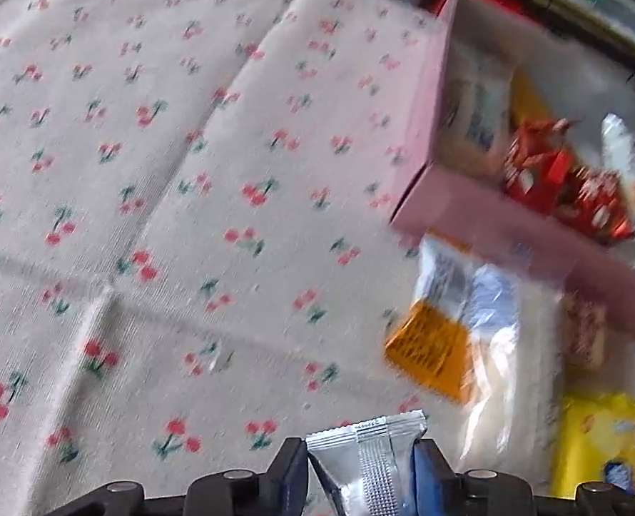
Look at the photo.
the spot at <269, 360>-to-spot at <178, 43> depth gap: 0.090m
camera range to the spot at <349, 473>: 0.135m
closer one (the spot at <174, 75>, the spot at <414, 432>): the spot at <414, 432>
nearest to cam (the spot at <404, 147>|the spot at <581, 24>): the spot at <404, 147>
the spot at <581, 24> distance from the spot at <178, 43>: 0.914m
